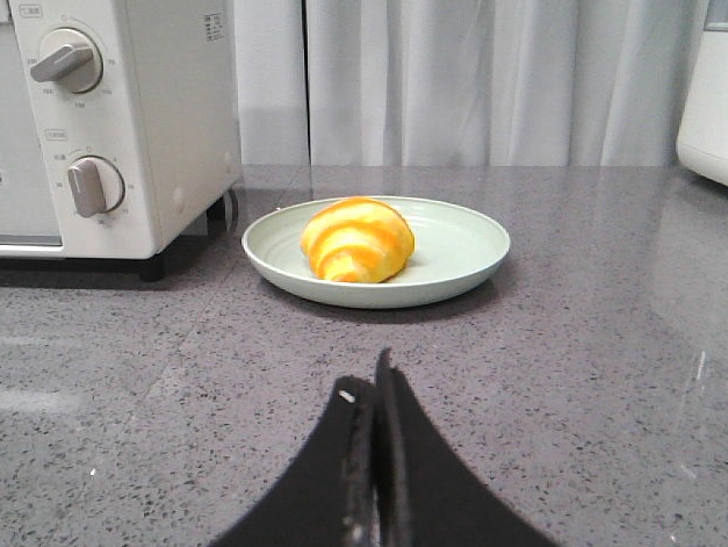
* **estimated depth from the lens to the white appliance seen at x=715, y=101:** 588 mm
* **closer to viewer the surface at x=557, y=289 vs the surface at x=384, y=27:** the surface at x=557, y=289
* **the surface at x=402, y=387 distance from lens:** 106 mm
